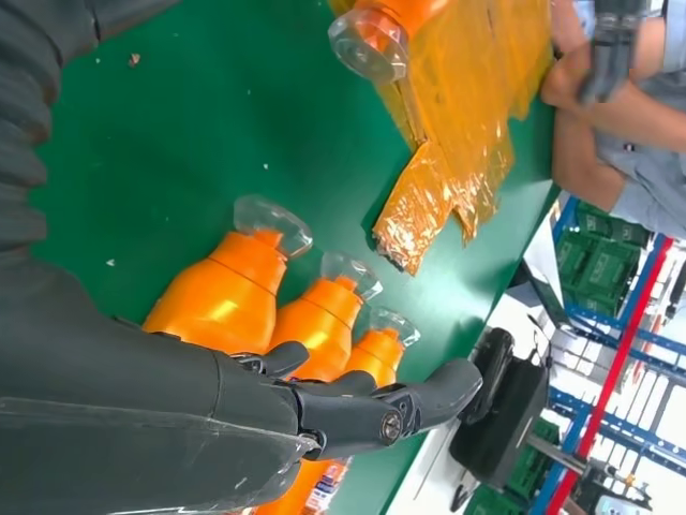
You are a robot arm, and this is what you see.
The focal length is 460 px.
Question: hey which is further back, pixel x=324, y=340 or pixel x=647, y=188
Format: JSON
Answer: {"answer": "pixel x=647, y=188"}

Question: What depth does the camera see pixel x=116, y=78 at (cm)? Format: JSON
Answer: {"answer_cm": 27.1}

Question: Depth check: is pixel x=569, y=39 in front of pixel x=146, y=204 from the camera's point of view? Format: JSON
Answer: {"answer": false}

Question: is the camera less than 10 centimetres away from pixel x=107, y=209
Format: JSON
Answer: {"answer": false}

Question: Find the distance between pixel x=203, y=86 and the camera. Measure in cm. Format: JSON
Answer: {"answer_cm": 31.1}

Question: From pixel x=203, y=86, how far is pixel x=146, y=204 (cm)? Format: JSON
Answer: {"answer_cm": 8.7}

